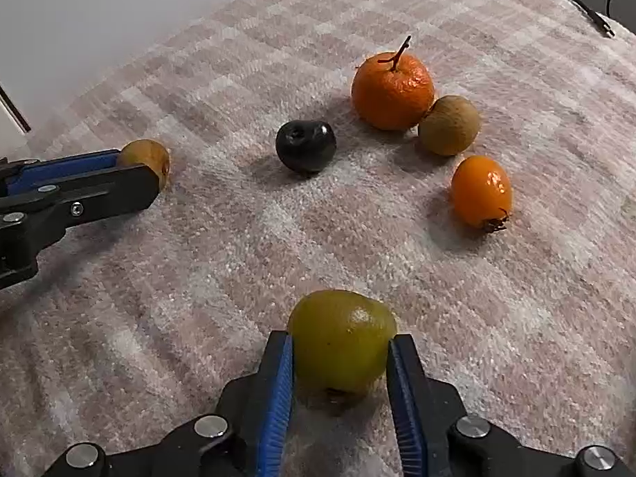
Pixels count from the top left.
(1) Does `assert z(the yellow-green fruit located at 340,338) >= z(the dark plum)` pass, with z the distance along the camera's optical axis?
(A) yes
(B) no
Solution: (B) no
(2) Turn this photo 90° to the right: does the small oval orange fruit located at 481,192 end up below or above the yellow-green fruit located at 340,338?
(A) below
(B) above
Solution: (A) below
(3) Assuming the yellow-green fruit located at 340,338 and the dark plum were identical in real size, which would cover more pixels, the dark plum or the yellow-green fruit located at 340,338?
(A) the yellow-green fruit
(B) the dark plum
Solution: (A) the yellow-green fruit
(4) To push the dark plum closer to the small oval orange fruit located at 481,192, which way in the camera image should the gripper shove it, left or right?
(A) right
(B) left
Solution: (A) right
